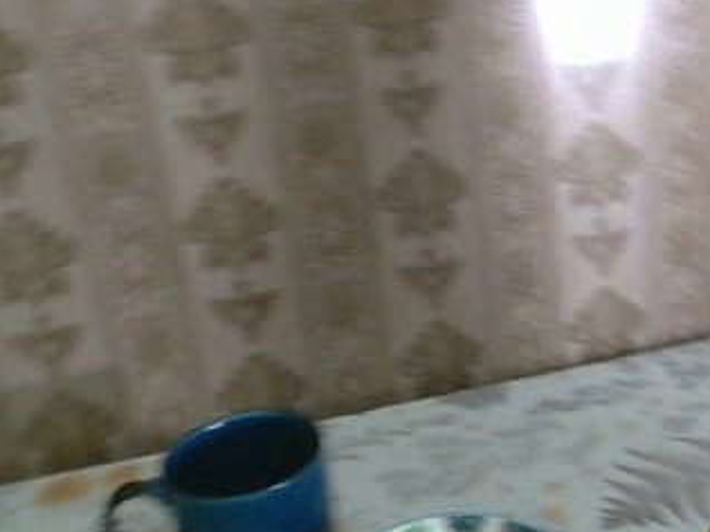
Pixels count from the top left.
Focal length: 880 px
- Does the point at 228,362 fall at a range of less than 970 millimetres from the camera? True or false?
- True
- Pick the farther one: the point at 452,3 or the point at 619,337.
- The point at 619,337
- From this vantage point, how far off is the point at 448,129 in millimetres? Say it as you would aloud.
- Six hundred forty-two millimetres
- I want to know how far the point at 64,88 is from the camera. (in millimetres) Say it as you would aloud.
- Five hundred ninety-three millimetres
- Now find how far the point at 228,362 is from the point at 448,129. (in millimetres) Say it as you would aloud.
- Two hundred forty millimetres
- depth from camera for the point at 317,358
(in millimetres) Say it as you would aloud.
- Six hundred eighty millimetres
- The point at 64,88 to the point at 317,358, how far in millimetres? Say it as you would aloud.
- Two hundred sixty-four millimetres
- In this picture, how far from the camera is the point at 135,164 in millimetres? Say it as you would aloud.
- Six hundred seventeen millimetres
